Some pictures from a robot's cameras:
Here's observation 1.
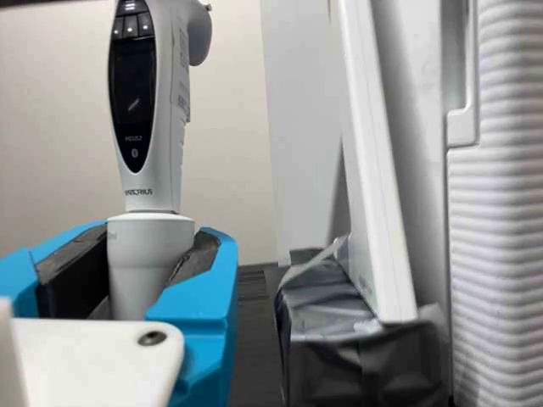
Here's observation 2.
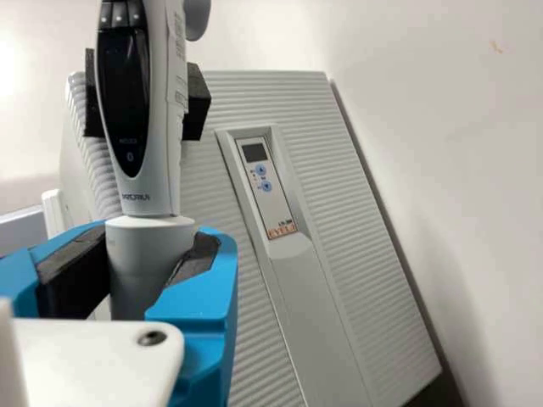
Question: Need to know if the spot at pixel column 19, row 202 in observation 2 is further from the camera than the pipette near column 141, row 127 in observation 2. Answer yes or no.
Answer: yes

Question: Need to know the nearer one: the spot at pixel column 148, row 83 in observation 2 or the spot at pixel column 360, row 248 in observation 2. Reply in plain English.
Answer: The spot at pixel column 148, row 83 in observation 2, I think.

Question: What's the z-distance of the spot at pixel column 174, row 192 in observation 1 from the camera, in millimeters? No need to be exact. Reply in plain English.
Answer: Looks like 117 mm.

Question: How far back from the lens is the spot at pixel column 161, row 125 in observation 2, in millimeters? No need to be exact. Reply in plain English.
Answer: I'd estimate 108 mm.

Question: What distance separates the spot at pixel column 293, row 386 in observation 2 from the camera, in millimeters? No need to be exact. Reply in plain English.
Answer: Looks like 356 mm.

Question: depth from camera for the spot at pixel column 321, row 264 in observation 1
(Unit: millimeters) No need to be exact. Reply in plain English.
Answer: Roughly 288 mm.

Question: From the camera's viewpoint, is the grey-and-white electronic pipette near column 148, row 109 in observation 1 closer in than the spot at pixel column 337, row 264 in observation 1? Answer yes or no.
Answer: yes

